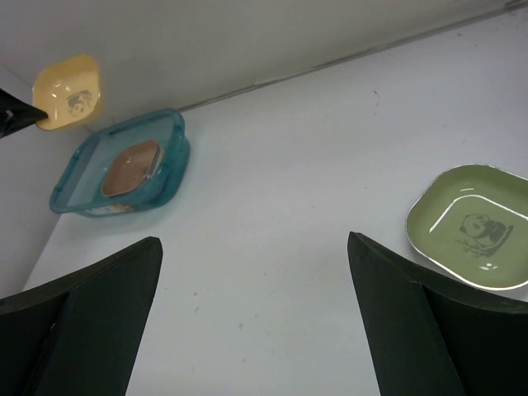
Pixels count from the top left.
required lateral move for the light green plate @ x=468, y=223: right
forward TCP travel left to the light green plate: 15.4 centimetres
